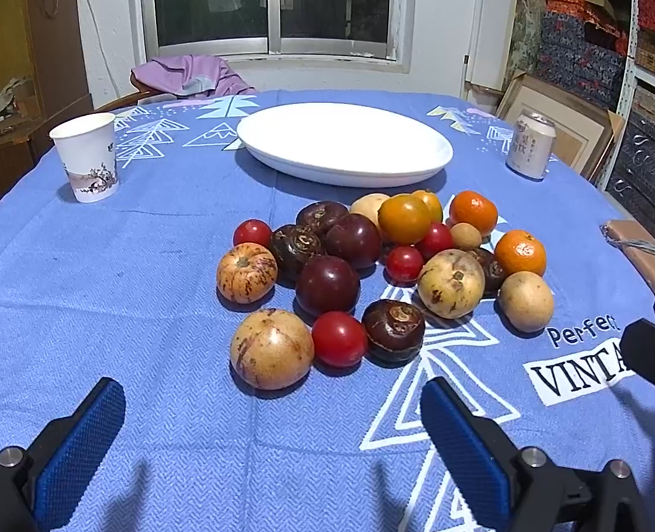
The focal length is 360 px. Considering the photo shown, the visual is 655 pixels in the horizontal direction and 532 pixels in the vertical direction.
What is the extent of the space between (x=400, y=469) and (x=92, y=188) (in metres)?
0.37

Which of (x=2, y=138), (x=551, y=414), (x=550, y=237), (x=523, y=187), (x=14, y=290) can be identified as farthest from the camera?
(x=2, y=138)

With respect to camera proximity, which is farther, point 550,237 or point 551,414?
point 550,237

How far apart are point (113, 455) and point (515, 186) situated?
507mm

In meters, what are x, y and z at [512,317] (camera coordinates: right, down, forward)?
(0.131, 0.034, 0.228)

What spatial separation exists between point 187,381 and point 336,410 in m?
0.08

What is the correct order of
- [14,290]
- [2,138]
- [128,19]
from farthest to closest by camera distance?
[128,19]
[2,138]
[14,290]

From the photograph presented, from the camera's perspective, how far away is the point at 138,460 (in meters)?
0.14

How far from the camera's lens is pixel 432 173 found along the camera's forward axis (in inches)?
13.71

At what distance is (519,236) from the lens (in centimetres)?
25.7

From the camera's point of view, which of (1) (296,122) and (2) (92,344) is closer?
(2) (92,344)

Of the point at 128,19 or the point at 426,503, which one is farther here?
the point at 128,19

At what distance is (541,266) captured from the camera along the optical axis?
0.25m

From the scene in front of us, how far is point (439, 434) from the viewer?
0.10 metres

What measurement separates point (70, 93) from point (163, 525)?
146.0 centimetres

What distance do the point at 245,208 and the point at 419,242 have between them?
0.16 meters

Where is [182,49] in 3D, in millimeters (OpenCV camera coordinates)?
(-594, -963, 1276)

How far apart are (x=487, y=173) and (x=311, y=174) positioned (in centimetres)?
27.0

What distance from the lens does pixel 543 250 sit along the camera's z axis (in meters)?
0.25

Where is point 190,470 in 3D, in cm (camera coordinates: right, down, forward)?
(-6.1, 9.5, 13.8)

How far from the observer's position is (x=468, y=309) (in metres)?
0.22

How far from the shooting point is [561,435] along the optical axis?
0.16m

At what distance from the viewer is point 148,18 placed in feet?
3.72
